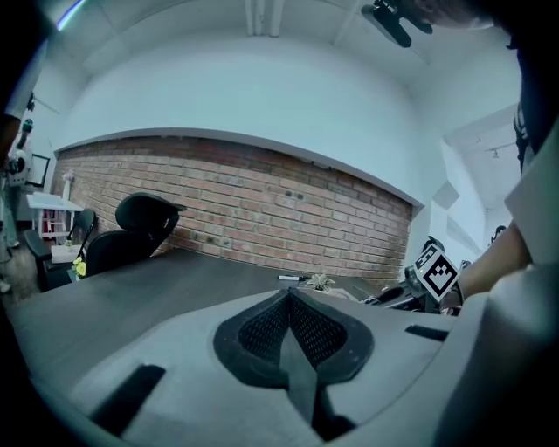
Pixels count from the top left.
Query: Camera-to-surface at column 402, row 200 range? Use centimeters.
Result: 88 cm
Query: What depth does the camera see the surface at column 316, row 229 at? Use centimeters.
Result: 77 cm
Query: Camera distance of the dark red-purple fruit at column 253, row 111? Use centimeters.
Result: no dark red-purple fruit in view
